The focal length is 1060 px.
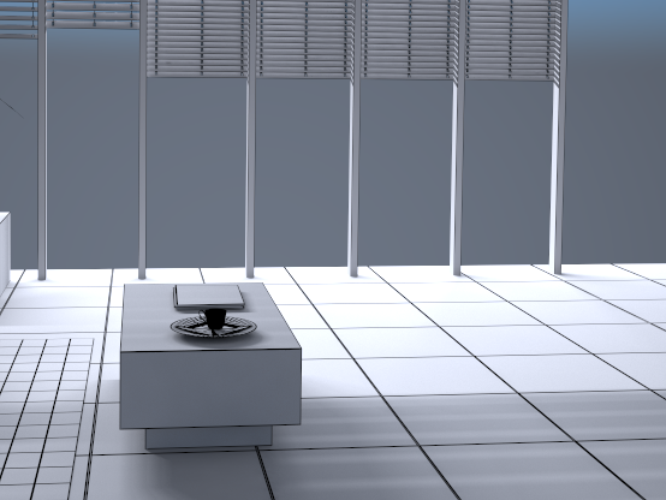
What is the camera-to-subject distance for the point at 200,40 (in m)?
6.96

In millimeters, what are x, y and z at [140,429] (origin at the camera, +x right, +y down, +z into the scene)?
(-745, 687, 4136)

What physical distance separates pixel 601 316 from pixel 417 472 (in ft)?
9.20

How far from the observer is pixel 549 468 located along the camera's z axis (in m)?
3.90

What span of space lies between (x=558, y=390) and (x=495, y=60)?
3.18 m

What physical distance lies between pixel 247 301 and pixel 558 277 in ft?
11.2

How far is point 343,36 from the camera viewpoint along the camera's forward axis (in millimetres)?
7131

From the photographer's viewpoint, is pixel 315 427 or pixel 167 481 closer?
pixel 167 481

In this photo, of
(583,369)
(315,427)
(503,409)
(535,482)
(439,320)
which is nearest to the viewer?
(535,482)

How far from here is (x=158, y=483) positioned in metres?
3.62

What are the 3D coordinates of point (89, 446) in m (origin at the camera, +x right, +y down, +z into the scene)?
(-0.90, 0.72, 3.94)

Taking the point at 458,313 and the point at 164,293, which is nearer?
the point at 164,293

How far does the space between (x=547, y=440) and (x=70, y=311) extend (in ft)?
9.78

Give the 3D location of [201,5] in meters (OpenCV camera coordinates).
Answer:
(-0.88, -1.63, 6.92)

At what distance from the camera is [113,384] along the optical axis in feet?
15.4

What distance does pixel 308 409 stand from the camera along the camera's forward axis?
14.6ft

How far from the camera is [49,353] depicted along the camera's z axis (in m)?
5.14

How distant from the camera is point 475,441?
163 inches

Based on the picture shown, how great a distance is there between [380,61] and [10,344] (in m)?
3.25

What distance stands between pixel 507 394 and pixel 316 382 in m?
0.83

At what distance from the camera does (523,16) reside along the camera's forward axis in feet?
24.1

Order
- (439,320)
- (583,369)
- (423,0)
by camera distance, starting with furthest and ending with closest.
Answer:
(423,0) → (439,320) → (583,369)

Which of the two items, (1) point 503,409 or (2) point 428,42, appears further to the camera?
(2) point 428,42
